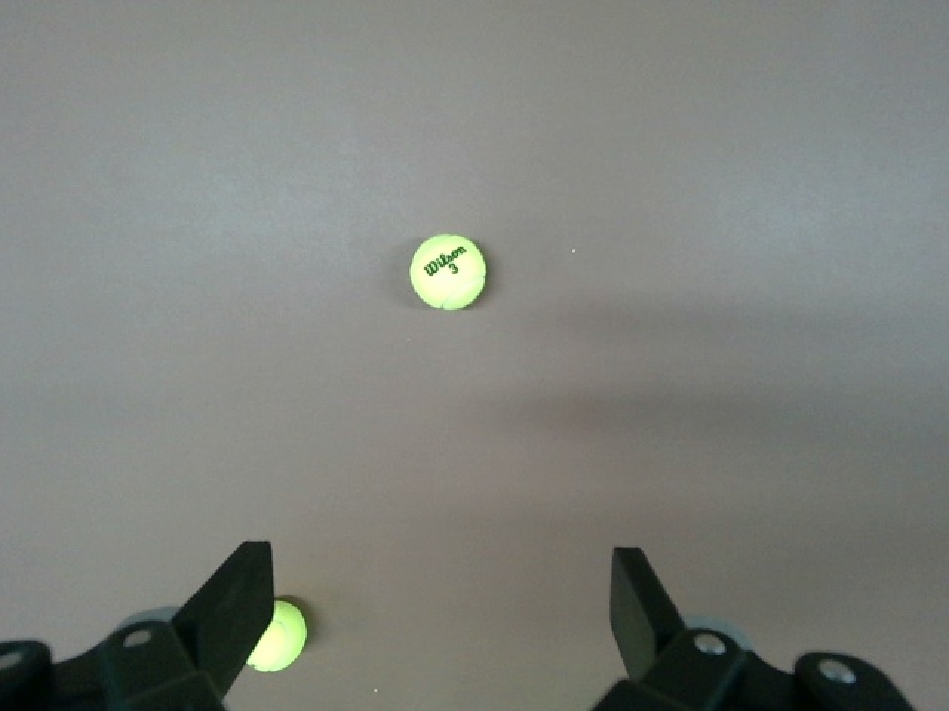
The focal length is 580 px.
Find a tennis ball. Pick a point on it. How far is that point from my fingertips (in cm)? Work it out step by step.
Where the fingertips would meet: pixel (443, 578), depth: about 16.4 cm
Tennis ball: pixel (450, 270), depth: about 50.3 cm
Ahead = object depth - fingertip depth = 50.3 - 16.4 = 33.9 cm
Right of the fingertips: about -1.5 cm
Down from the fingertips: about -14.2 cm
Distance = sqrt(ahead^2 + right^2 + down^2) = sqrt(33.9^2 + (-1.5)^2 + (-14.2)^2) = 36.8 cm
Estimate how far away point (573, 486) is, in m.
0.603
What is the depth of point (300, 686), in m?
0.646
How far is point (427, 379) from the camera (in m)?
0.583
